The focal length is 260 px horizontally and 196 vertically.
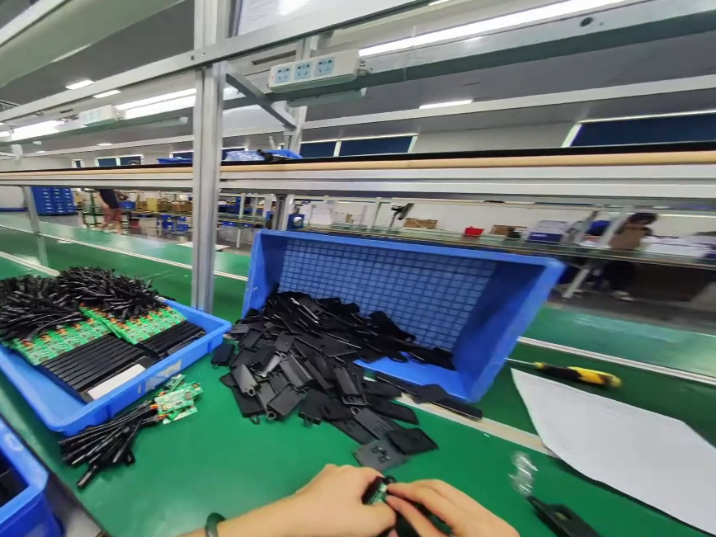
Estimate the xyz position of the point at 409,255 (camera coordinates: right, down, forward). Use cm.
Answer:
(10.3, -3.9, 71.5)

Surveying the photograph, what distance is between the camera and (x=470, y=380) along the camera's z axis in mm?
631

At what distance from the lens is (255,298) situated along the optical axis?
0.626 meters

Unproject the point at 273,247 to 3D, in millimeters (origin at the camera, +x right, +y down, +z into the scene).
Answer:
(-194, -71, 643)

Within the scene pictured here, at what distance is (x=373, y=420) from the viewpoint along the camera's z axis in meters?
0.476

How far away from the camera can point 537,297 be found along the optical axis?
21.49 inches

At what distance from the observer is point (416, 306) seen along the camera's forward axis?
75.7 cm

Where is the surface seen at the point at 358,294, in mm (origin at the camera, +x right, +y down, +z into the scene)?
(0, 89, 761)

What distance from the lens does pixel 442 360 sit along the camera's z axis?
2.378 feet

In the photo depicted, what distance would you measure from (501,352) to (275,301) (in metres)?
0.428

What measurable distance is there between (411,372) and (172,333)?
51.2cm

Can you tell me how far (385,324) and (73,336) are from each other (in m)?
0.741

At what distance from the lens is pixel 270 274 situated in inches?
27.14

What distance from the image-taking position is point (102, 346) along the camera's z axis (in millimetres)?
371

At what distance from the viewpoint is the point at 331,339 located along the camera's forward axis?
62.5 centimetres

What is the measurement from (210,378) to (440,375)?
0.465m

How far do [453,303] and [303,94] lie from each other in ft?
2.315
